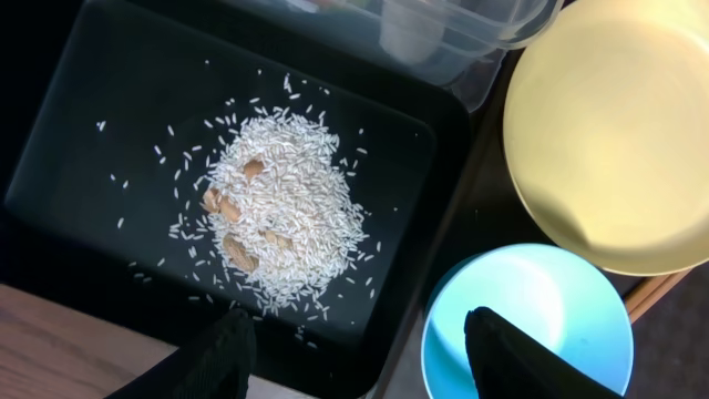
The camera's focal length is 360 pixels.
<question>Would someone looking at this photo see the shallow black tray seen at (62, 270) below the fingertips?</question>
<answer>no</answer>
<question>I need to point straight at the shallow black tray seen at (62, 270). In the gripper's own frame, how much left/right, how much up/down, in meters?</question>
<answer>left: 0.18m / down: 0.06m</answer>
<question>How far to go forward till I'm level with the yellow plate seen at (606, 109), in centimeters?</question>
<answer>approx. 17cm</answer>
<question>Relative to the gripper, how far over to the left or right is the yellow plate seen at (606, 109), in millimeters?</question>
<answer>right: 170mm</answer>
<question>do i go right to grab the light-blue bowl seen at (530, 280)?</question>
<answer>yes</answer>
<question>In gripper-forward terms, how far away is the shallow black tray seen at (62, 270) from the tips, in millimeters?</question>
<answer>approx. 107mm</answer>
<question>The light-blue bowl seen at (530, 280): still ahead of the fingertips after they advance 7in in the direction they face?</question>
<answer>no</answer>
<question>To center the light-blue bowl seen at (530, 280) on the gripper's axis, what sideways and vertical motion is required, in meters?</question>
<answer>right: 0.12m / down: 0.08m</answer>
